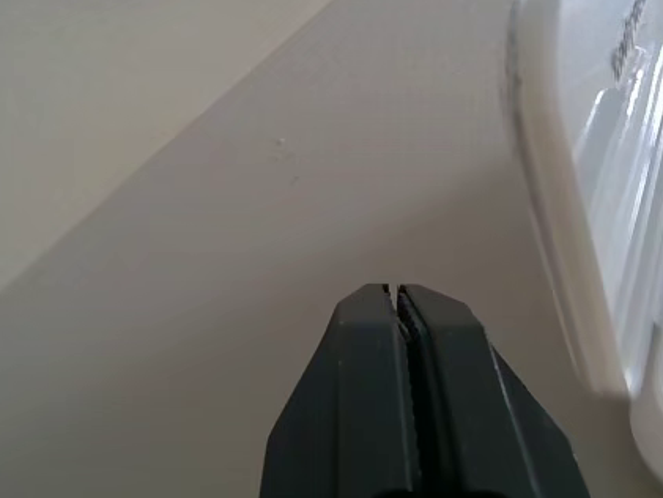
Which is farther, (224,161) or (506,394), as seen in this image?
(224,161)

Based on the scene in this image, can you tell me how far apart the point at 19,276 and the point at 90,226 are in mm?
23

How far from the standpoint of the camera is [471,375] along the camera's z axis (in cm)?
6.7

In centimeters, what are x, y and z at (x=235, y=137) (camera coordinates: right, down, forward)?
(-3.1, -3.6, 20.3)

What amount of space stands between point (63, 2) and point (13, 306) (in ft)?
0.61

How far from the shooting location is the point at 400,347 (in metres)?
0.07

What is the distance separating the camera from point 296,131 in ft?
0.67

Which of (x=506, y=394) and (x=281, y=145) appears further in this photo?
(x=281, y=145)

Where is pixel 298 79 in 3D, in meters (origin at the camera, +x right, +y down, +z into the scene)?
(-0.012, -0.061, 0.227)

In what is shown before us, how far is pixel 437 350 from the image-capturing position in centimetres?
7.1

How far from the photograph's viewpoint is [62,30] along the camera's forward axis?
0.872 ft

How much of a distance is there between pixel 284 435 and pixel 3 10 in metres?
0.29

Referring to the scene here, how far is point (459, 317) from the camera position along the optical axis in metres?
0.08

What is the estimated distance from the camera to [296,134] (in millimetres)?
203

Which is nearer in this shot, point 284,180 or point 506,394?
point 506,394

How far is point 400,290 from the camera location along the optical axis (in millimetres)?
95
